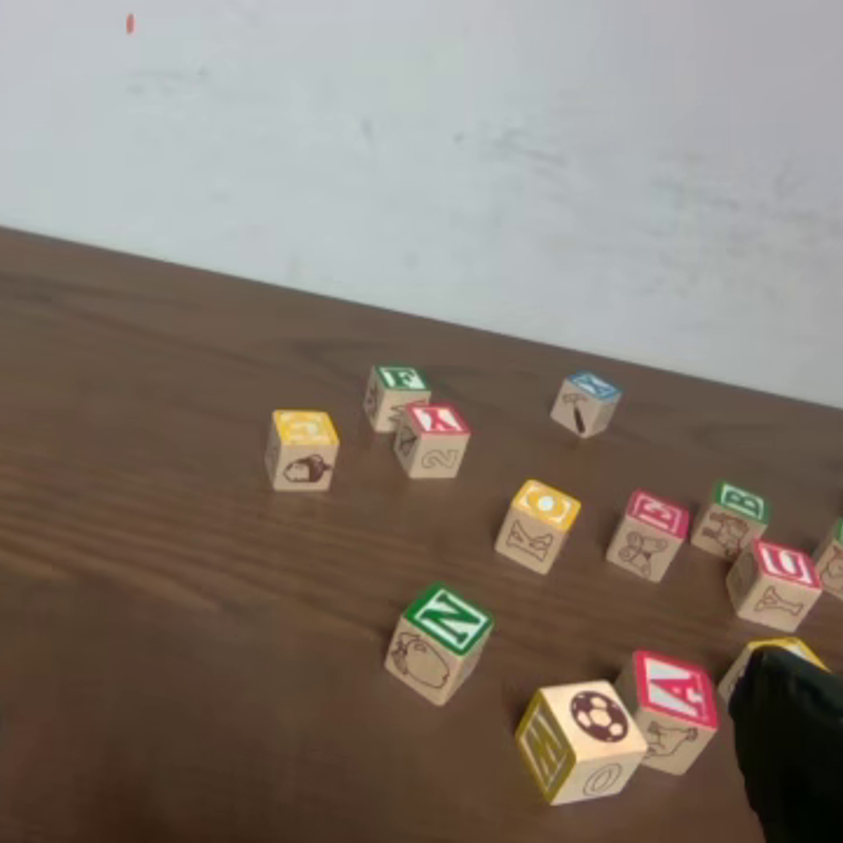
Measure the gap from the fingertips to the red-faced cube at (776, 577).

About 340 millimetres.

How much further along its pointing direction must the tool tip go to reach the level of the pale wooden cube at (581, 748)?

About 112 millimetres.

Should the TCP slide left or right to align with the pale wooden cube at (581, 748)?

Right.

What vertical jog, in the end effector's frame, puts the fingertips in line with the pale wooden cube at (581, 748)?

141 millimetres down.

